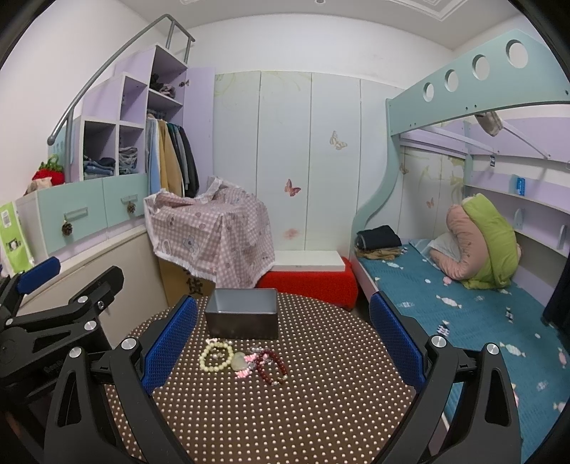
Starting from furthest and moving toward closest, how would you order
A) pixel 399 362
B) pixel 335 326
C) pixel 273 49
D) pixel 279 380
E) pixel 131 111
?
pixel 273 49 > pixel 131 111 > pixel 335 326 > pixel 279 380 > pixel 399 362

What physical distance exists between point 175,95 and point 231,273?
1.519 meters

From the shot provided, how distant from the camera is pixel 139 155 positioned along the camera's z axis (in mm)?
1063

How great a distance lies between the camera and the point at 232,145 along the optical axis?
1.600 metres

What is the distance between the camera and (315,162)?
1.618 meters

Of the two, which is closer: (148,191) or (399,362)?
(399,362)

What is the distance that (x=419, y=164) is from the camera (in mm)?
1535

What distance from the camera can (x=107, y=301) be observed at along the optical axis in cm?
10.2

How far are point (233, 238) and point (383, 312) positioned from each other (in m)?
1.019

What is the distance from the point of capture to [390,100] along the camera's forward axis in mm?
1327

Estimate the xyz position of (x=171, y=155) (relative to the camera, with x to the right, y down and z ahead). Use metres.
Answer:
(-0.700, -0.525, 1.212)

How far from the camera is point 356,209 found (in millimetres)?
1704

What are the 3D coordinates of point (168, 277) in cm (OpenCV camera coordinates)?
(-64.2, 22.5, 113.3)

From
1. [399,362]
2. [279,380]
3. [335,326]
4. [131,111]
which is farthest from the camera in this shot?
[131,111]

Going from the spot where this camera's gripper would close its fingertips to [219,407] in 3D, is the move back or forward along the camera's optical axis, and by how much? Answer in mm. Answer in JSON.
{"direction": "forward", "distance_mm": 123}

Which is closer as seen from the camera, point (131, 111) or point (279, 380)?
point (279, 380)

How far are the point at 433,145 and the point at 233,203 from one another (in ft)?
5.632

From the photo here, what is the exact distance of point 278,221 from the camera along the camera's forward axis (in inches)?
69.53

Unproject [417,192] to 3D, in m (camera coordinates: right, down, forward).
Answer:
(1.177, -0.387, 1.608)

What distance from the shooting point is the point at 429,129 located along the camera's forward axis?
1070 mm

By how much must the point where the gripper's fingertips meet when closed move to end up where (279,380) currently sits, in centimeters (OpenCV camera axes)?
(-0.3, 20.0, 18.2)

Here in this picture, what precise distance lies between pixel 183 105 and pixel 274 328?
1.772 meters

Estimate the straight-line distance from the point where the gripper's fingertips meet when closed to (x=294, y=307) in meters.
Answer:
0.420

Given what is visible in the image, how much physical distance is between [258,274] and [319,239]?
2.065 ft

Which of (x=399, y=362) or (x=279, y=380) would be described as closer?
(x=399, y=362)

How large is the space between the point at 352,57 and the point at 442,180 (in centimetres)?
133.9

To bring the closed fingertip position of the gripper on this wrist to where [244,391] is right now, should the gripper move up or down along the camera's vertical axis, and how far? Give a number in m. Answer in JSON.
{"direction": "down", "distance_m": 0.208}
